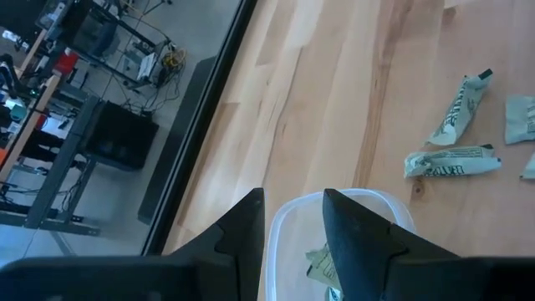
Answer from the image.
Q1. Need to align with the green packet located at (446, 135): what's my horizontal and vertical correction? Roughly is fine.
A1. You'd go 10 centimeters to the right and 1 centimeter up.

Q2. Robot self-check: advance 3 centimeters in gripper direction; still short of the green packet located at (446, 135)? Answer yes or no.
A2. Yes.

